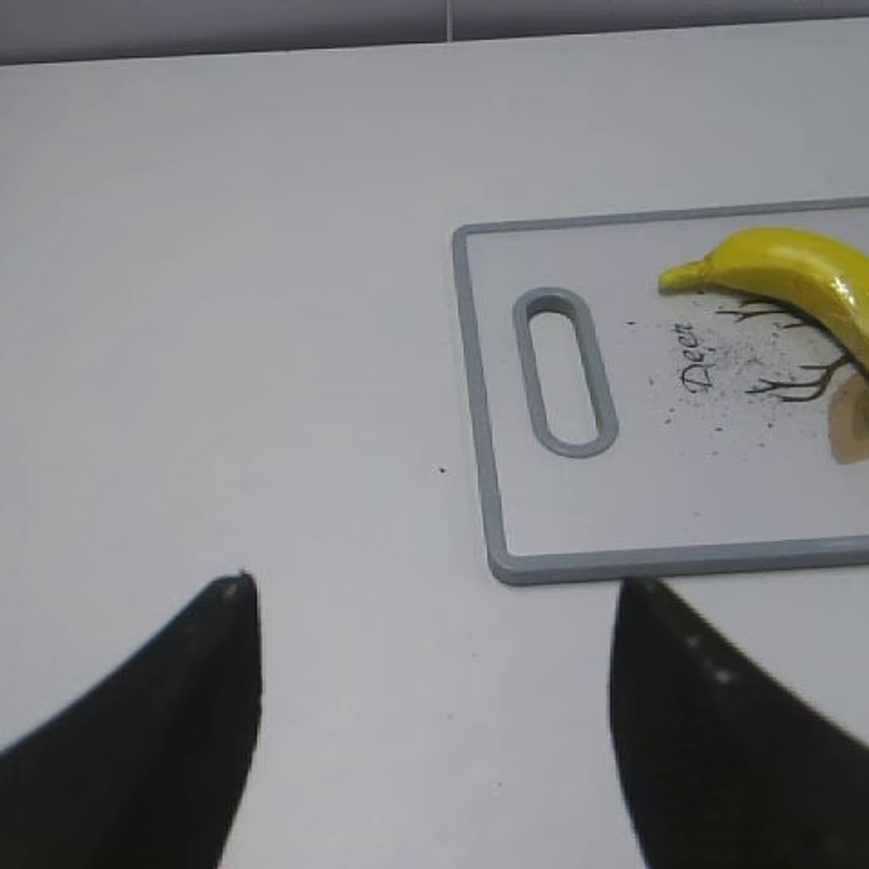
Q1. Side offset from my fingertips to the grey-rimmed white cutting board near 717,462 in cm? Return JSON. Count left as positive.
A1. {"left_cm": -12.8}

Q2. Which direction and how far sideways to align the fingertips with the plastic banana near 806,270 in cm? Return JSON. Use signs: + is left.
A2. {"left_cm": -18.4}

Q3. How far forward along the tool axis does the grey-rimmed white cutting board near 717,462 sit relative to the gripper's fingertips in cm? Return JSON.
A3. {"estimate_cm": 26.2}

